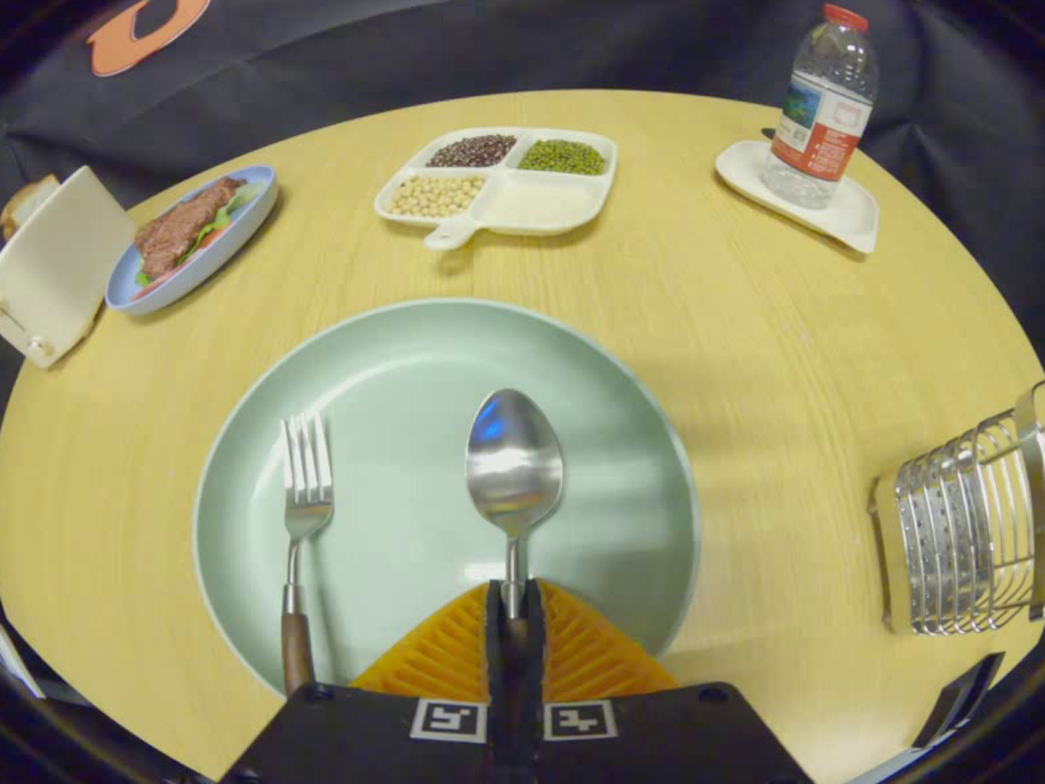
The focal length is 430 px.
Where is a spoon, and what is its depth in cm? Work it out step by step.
Location: (514, 465)
Opposite edges: (475, 507), (564, 475)
Size in pixels = sqrt((564 - 475)^2 + (507 - 475)^2) = 95 px
Physical size: about 3.7 cm
Distance = focal length * physical size / size in pixels = 430 * 3.7 / 95 = 16.7 cm
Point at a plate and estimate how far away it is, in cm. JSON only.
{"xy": [411, 353], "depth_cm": 20.1}
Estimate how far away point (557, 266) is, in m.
0.242
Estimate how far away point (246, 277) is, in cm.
26.2
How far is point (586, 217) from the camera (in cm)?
24.1
